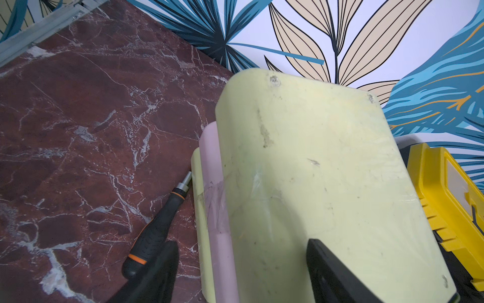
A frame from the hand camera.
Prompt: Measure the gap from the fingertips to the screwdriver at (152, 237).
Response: 7.6 inches in a straight line.

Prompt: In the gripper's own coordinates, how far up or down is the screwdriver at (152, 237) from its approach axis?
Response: It's 4.6 inches down in the gripper's frame.

